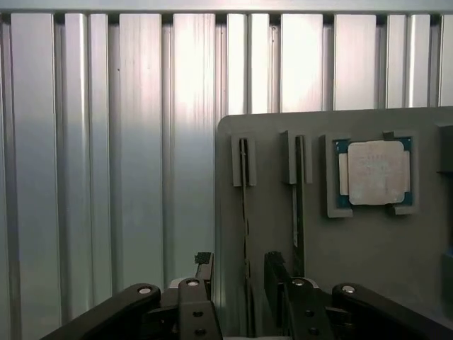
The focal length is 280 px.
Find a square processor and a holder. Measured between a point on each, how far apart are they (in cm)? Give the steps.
Square processor: at (375, 172), depth ≈ 18.7 cm
Holder: at (368, 248), depth ≈ 20.1 cm
Offset in the image plane ≈ 5.5 cm
Depth offset = 20.1 - 18.7 = 1.4 cm
Distance = √(offset in the image plane² + depth offset²) = √(5.5² + 1.4²) = 5.7 cm
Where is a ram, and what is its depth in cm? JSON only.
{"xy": [245, 213], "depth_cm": 19.3}
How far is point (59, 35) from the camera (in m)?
0.207
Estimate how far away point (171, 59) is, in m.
0.207
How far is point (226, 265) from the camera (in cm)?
20.1
